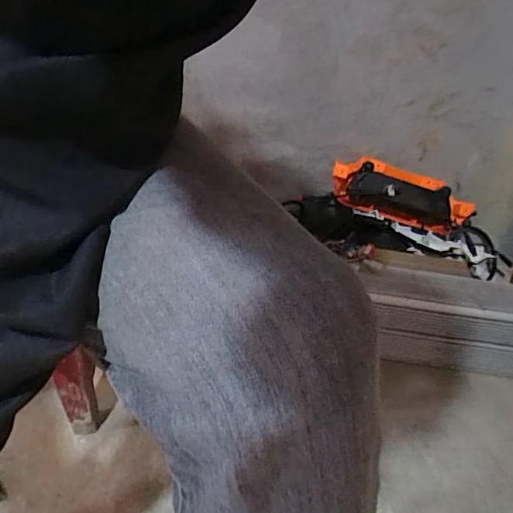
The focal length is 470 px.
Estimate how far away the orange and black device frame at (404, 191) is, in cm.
89.0
